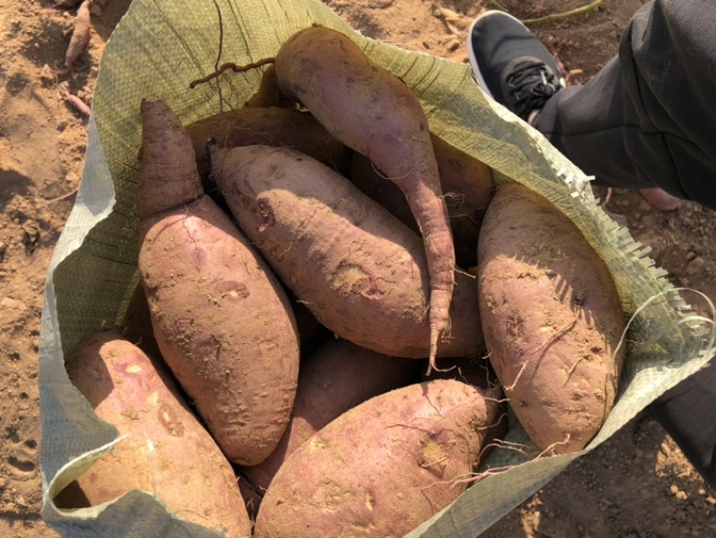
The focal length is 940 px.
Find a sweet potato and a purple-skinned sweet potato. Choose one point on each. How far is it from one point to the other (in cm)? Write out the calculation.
Sweet potato: at (211, 300), depth ≈ 58.8 cm
Purple-skinned sweet potato: at (379, 139), depth ≈ 61.0 cm
Offset across the image ≈ 14.8 cm
Depth offset = 61.0 - 58.8 = 2.2 cm
Distance = √(offset across the image² + depth offset²) = √(14.8² + 2.2²) = 15.0 cm
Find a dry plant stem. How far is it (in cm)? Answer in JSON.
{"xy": [232, 68], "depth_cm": 65.0}
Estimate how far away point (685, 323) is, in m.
0.56
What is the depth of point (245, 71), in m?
0.66
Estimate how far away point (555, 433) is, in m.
0.56
